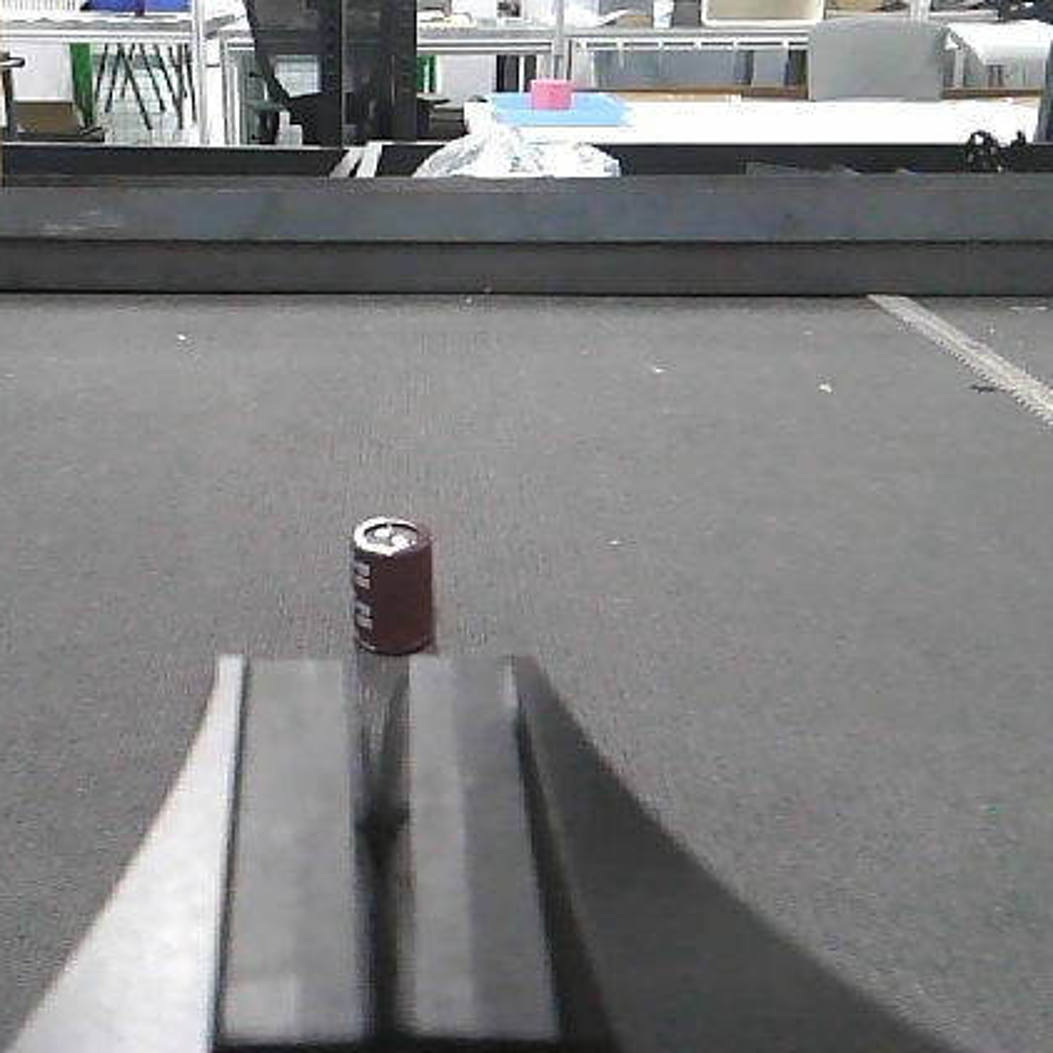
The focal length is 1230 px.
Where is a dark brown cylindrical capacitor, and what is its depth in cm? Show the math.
Pixel: (390, 552)
Edges: (393, 520), (393, 655)
Apparent size = 655 - 520 = 135 px
True size: about 4.9 cm
Depth = focal length * true size / apparent size = 1230 * 4.9 / 135 = 44.6 cm
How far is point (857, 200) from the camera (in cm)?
86.3
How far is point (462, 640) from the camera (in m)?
0.44
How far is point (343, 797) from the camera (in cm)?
9.3
